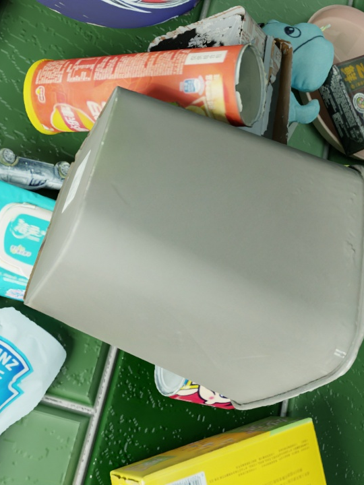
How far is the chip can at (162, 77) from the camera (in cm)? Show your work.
Opposite edges: (23, 94), (265, 85)
Physical size parallel to the image plane ≈ 21.9 cm
Size in the image = sqrt((265 - 23)^2 + (94 - 85)^2) = 242 px
Focal length ≈ 620 px
Distance from the camera = focal length * physical size / size in the image = 620 * 21.9 / 242 = 56.1 cm
